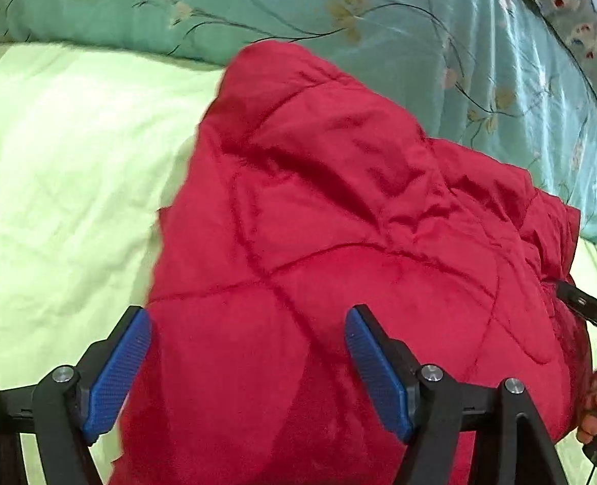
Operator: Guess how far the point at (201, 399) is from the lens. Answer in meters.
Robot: 0.100 meters
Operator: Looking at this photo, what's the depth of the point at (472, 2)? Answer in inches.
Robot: 9.8 inches
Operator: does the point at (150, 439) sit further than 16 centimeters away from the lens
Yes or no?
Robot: no
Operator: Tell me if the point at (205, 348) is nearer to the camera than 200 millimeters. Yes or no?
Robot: yes
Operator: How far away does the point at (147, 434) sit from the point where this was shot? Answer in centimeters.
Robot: 9.0 centimeters
